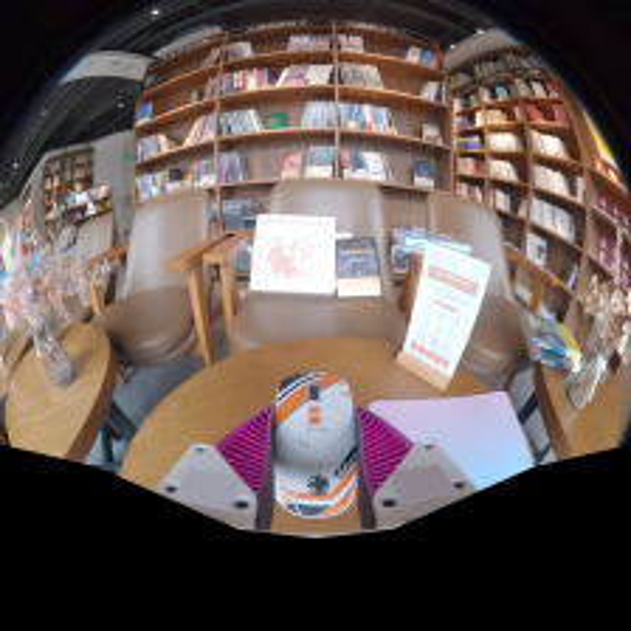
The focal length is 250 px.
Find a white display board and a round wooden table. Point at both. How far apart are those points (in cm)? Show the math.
White display board: at (294, 254), depth ~ 83.8 cm
Round wooden table: at (198, 409), depth ~ 31.3 cm
Difference in the image plane ~ 36.0 cm
Depth difference = 83.8 - 31.3 = 52.5 cm
Distance = sqrt(difference in the image plane**2 + depth difference**2) = sqrt(36.0**2 + 52.5**2) = 63.7 cm
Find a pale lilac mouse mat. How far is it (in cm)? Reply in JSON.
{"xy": [466, 438], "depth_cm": 26.2}
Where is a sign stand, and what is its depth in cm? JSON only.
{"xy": [443, 311], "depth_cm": 32.8}
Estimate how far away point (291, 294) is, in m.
0.830
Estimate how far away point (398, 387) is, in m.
0.360
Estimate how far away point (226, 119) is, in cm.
123.5
